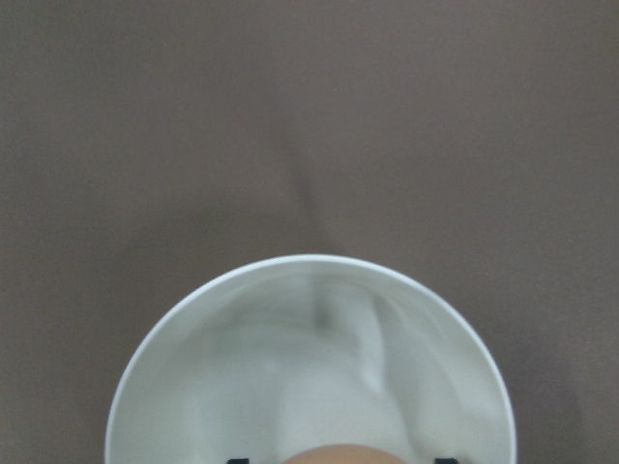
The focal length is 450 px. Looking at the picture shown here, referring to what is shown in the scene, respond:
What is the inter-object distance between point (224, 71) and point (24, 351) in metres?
0.134

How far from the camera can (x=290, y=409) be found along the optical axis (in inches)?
6.90

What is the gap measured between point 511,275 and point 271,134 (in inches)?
4.26

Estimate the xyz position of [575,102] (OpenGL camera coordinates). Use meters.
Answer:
(0.102, 0.051, -0.173)

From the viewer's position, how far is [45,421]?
0.579 ft

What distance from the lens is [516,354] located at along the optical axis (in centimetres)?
17.8

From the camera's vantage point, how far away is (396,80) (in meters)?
0.171

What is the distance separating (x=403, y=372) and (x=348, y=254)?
0.049 m

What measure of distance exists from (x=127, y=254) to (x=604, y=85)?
195 mm

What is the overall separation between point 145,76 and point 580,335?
19.7 cm

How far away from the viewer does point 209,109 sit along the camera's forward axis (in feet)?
0.560

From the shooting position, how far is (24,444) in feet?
0.581

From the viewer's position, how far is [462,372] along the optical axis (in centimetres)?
15.8

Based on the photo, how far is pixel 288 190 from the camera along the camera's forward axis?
0.173 meters

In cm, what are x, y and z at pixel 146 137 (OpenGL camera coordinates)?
(-6.2, 3.7, -17.1)

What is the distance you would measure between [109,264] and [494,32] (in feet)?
0.564

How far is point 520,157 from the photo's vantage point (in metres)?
0.174

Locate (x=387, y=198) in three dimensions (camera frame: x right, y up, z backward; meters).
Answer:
(0.030, 0.014, -0.174)
